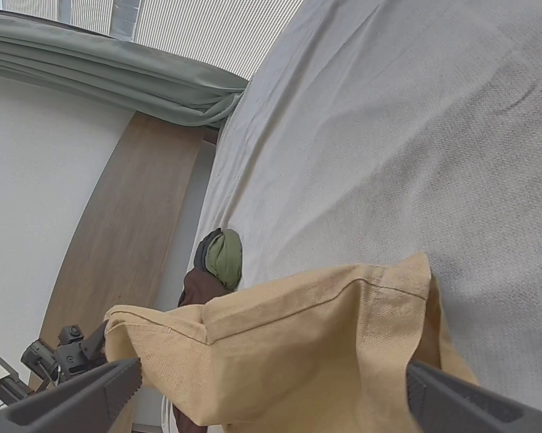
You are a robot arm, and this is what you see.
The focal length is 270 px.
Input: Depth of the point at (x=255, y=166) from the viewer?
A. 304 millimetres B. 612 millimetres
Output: B
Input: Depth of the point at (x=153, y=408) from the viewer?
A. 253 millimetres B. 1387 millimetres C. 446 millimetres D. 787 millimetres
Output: D
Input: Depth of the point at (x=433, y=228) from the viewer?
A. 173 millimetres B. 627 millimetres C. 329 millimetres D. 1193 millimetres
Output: A
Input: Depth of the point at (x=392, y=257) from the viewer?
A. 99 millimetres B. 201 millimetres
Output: B
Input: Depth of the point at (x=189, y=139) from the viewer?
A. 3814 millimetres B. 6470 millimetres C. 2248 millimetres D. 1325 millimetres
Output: D
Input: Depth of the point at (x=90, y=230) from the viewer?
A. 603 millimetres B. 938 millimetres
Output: B
